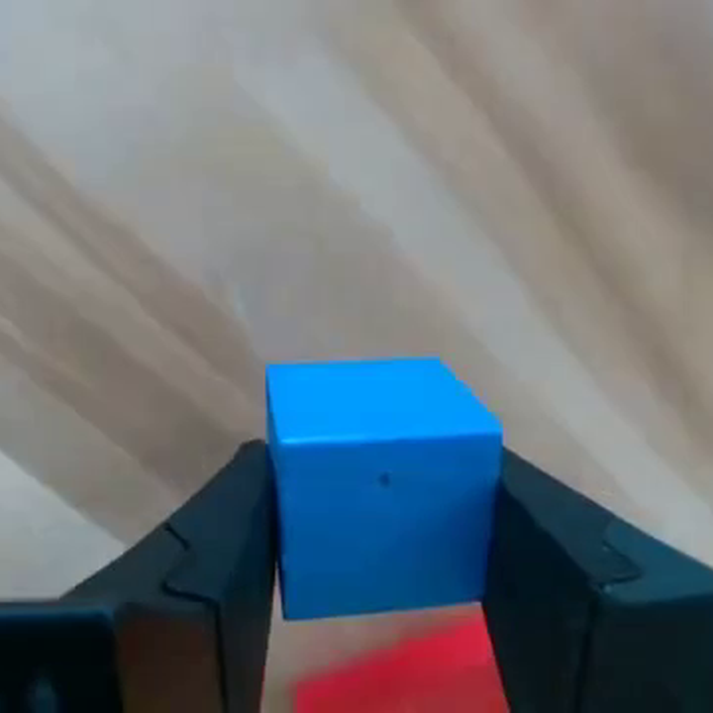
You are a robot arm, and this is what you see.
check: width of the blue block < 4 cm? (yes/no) Yes
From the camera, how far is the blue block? 8.3 cm
